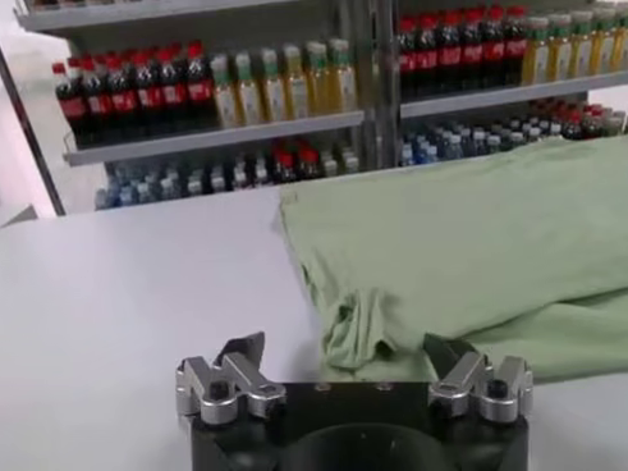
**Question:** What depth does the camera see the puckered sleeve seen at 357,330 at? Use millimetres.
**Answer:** 268 mm

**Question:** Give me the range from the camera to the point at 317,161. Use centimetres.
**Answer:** 137.2 cm

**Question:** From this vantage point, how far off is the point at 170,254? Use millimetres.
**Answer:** 393 mm

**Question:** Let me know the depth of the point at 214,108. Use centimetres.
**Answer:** 127.5 cm

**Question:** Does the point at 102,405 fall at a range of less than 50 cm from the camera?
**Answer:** yes

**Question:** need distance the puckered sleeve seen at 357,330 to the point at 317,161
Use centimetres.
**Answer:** 114.4 cm

